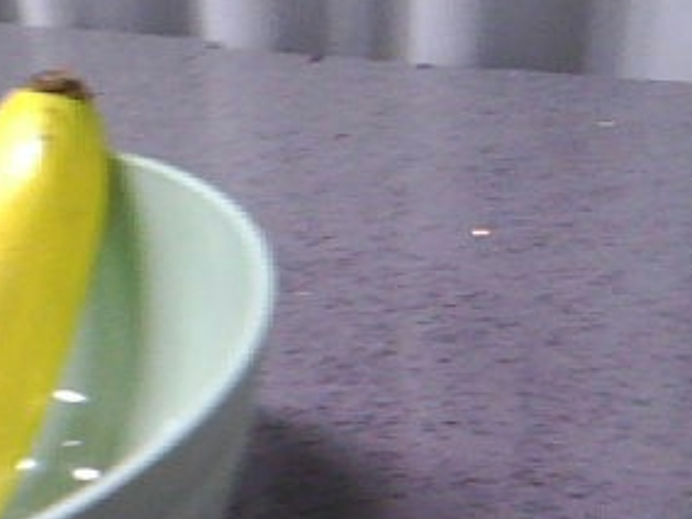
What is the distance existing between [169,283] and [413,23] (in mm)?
406

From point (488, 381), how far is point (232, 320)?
5.61 inches

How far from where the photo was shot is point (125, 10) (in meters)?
0.735

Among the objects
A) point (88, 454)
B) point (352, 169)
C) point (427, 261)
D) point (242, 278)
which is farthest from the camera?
point (352, 169)

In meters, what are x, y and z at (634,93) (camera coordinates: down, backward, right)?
(-0.081, -0.612, 0.141)

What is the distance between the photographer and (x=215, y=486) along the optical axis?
221 mm

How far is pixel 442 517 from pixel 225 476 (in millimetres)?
114

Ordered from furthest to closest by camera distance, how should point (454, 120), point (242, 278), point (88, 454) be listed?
1. point (454, 120)
2. point (88, 454)
3. point (242, 278)

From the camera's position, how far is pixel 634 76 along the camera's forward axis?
0.653 metres

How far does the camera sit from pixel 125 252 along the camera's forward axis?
1.012 feet

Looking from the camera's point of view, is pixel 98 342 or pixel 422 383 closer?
pixel 98 342

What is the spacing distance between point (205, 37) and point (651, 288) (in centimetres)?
37.7

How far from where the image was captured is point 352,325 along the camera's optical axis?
41.9cm

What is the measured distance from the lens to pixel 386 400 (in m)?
0.377

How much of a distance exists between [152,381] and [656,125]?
0.343 meters

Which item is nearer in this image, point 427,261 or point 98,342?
point 98,342

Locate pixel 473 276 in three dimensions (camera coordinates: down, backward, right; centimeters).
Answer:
(0.7, -44.8, 4.7)

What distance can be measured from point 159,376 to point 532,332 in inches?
6.10

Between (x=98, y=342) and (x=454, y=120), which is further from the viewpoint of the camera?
(x=454, y=120)

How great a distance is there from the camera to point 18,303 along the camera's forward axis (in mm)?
282

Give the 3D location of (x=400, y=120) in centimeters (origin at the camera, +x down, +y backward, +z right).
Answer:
(-6.8, -59.5, 2.6)

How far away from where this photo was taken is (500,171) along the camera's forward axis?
0.534 meters

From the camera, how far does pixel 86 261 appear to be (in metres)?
0.295
